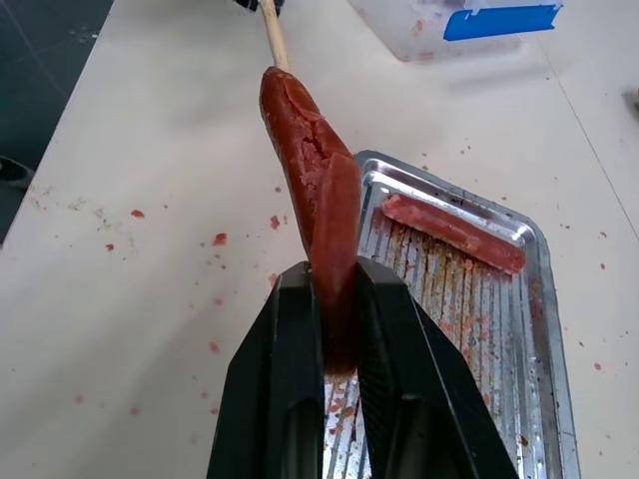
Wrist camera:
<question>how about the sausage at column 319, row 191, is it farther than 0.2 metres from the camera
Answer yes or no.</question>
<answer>No.</answer>
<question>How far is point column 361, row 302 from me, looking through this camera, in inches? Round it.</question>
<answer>3</answer>
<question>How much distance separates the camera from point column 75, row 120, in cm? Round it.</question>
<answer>20</answer>
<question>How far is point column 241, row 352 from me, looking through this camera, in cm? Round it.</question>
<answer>7</answer>
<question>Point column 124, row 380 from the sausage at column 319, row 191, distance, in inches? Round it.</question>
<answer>5</answer>
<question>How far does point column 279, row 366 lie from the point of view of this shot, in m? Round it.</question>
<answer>0.06</answer>
